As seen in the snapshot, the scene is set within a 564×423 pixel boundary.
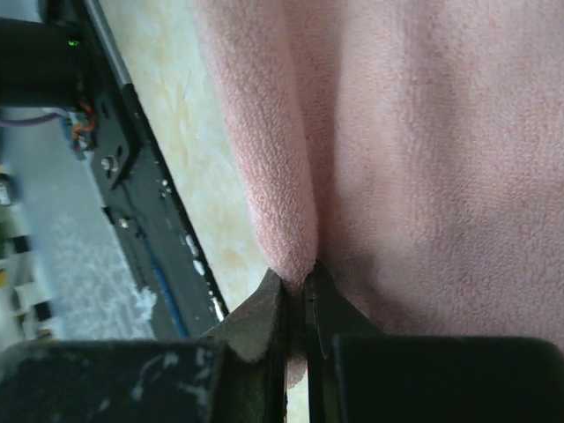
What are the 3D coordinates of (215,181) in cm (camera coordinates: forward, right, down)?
(22.7, -3.8, -1.8)

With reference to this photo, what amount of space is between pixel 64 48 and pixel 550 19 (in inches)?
12.55

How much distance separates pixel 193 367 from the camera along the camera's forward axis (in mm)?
33

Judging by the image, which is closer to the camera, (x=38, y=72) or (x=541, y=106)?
(x=541, y=106)

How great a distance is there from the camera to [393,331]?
5.09 inches

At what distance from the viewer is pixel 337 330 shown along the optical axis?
8.0 cm

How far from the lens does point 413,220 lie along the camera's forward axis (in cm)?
11.5

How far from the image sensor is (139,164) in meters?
0.30

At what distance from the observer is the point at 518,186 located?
0.09m

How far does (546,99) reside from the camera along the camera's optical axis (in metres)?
0.08

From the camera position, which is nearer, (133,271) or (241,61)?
(241,61)

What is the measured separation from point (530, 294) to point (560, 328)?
1.0 cm

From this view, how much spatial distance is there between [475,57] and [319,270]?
0.08 meters

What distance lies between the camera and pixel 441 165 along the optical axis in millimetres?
106

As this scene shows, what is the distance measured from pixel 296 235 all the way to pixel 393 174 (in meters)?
0.04

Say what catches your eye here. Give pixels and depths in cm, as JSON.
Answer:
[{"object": "pink towel", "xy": [486, 176], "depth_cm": 9.8}]

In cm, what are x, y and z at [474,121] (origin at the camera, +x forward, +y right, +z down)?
(9.8, 5.2, -2.4)

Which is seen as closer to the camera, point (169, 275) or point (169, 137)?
point (169, 137)
